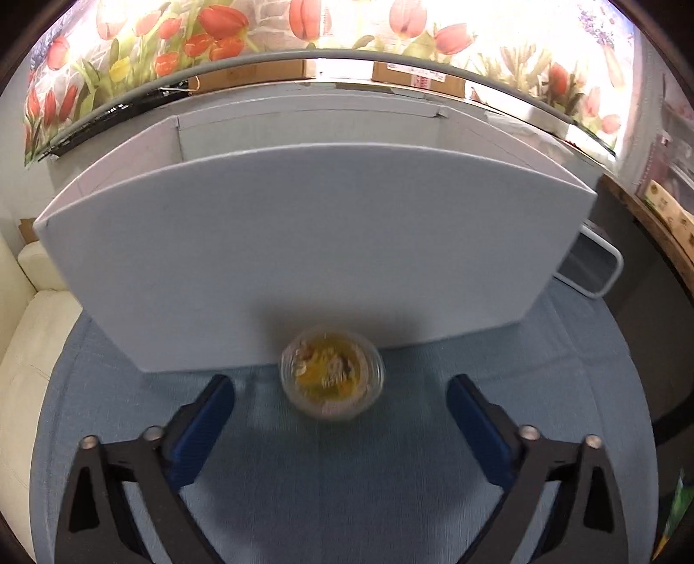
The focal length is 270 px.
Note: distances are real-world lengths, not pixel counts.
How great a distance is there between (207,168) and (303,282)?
0.057m

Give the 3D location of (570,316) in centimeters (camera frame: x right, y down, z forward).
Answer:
(21.7, 1.6, 18.4)

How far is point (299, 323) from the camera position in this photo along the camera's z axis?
4.88 inches

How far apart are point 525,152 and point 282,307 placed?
0.641 ft

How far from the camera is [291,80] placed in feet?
1.119

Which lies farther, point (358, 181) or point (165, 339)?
point (165, 339)

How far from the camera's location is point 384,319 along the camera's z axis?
0.441 ft

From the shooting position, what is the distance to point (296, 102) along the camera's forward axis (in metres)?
0.200

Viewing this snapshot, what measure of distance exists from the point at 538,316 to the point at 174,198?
0.833 ft

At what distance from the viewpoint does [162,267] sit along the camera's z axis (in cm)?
8.3

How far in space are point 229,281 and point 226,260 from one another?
0.035ft

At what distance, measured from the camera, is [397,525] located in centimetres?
9.3

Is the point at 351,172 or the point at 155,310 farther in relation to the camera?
the point at 155,310

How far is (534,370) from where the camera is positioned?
0.495ft

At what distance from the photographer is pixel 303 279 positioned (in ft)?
0.337

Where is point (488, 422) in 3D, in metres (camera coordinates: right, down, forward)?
(0.049, 0.041, 0.073)

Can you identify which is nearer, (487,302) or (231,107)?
(487,302)
